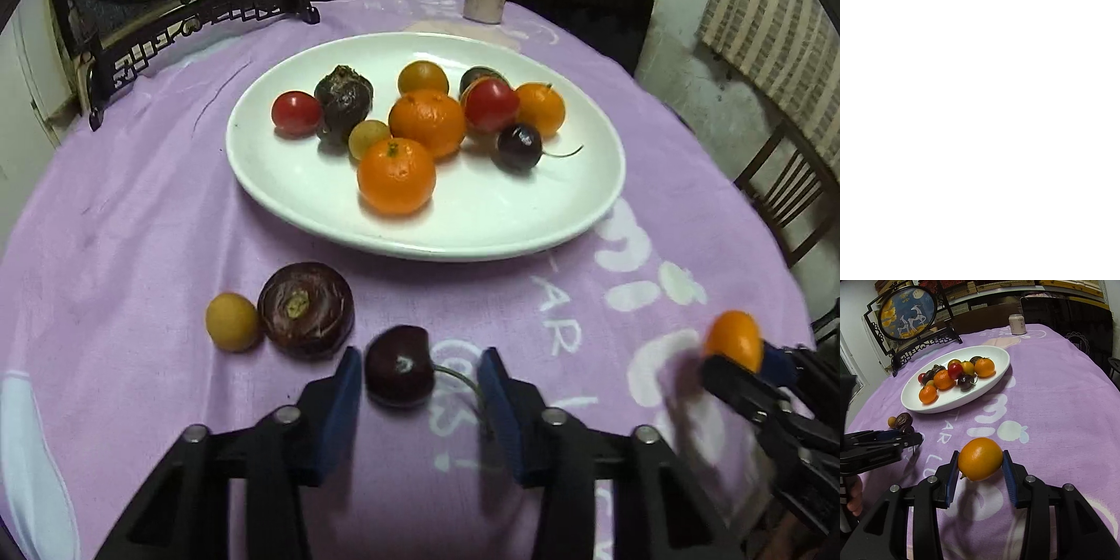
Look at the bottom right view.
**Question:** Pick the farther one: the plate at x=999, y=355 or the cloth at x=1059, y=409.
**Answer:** The plate

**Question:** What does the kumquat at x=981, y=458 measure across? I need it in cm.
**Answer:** About 3.8 cm

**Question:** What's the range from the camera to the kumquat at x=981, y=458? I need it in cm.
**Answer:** About 9.9 cm

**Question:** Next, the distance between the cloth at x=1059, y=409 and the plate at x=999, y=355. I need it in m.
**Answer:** About 0.189 m

